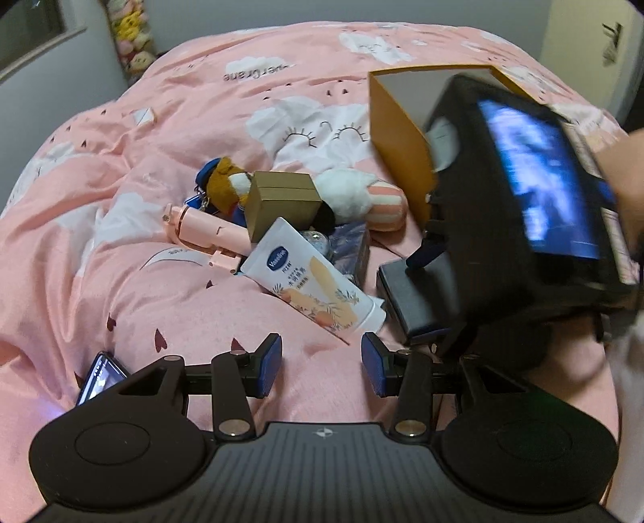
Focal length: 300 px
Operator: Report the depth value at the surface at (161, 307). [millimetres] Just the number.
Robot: 192
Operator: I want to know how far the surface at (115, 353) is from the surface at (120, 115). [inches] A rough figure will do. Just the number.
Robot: 19
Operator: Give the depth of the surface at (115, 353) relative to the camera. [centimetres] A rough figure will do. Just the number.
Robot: 19
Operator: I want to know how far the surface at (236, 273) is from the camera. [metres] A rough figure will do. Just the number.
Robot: 0.27
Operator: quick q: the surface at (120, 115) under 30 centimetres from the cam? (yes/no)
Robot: No.
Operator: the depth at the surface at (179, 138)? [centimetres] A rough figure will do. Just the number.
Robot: 38
